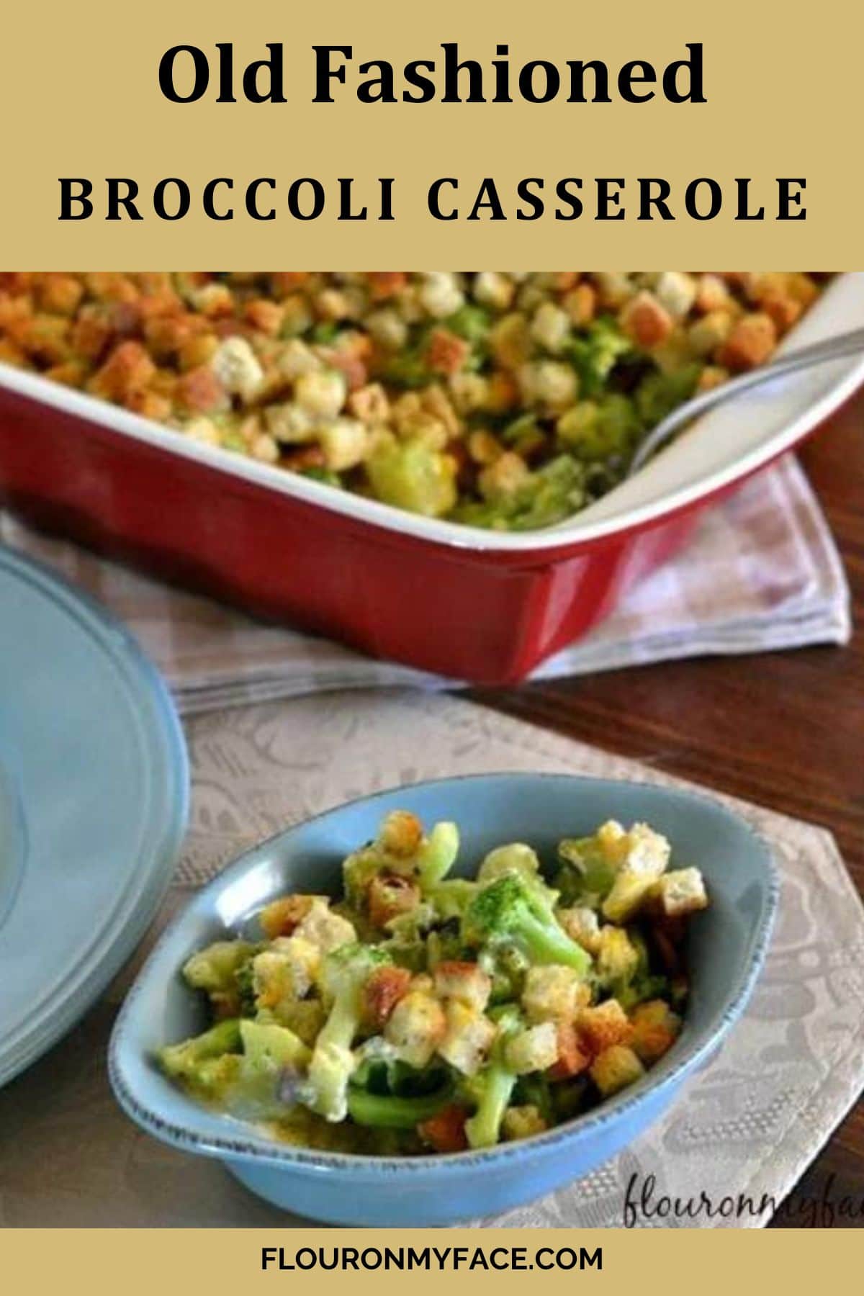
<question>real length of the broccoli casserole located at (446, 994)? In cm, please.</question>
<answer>Approx. 14.0 centimetres</answer>
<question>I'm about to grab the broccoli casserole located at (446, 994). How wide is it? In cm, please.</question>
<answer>Approx. 8.5 centimetres</answer>
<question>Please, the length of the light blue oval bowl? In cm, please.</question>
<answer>Approx. 17.2 centimetres</answer>
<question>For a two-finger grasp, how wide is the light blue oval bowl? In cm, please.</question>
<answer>Approx. 10.8 centimetres</answer>
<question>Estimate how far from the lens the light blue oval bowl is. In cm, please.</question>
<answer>Approx. 79.5 centimetres</answer>
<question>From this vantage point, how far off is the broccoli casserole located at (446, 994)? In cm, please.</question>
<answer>Approx. 71.8 centimetres</answer>
